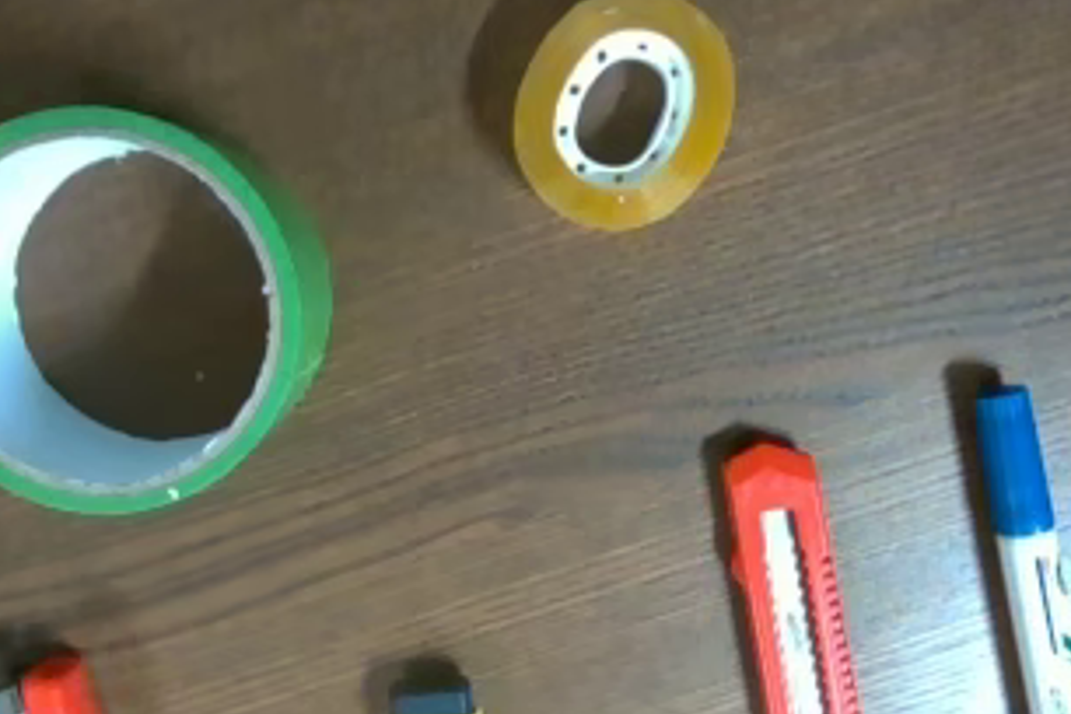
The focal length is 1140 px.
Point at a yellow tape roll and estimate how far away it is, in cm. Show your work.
Location: (635, 26)
Endpoints: (532, 61), (716, 153)
Apparent size = sqrt((716 - 532)^2 + (153 - 61)^2) = 206 px
Actual size: about 5.0 cm
Depth = focal length * actual size / apparent size = 1140 * 5.0 / 206 = 27.7 cm
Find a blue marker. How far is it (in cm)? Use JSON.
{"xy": [1006, 407], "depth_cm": 29.3}
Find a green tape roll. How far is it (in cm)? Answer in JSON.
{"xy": [89, 467], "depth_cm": 26.3}
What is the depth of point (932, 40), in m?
0.291
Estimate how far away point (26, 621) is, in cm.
30.8
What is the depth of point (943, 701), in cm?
31.6
